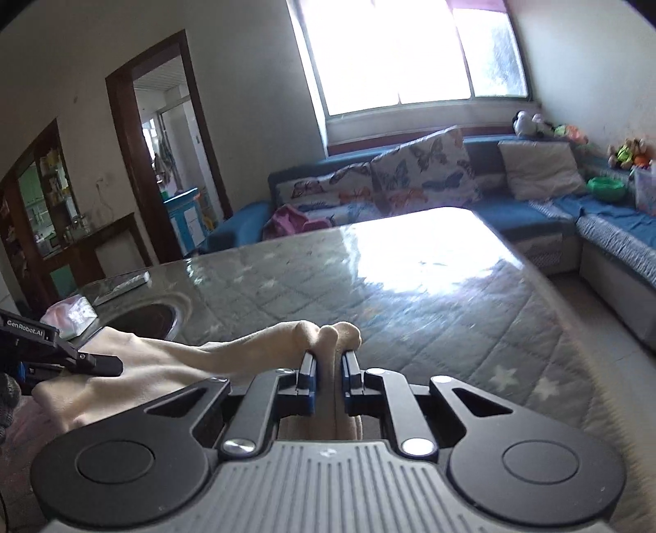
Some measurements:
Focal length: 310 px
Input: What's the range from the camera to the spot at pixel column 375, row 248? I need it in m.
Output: Maybe 0.487 m.
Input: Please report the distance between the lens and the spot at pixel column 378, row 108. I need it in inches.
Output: Depth: 92.3 in.
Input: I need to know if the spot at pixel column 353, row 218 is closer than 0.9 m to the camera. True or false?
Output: false
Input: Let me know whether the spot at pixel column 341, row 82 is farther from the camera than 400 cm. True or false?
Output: false
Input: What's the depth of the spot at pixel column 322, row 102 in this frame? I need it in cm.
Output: Maybe 241.2 cm.
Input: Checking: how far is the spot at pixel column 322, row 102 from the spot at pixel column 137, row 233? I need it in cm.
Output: Estimated: 202.9 cm.
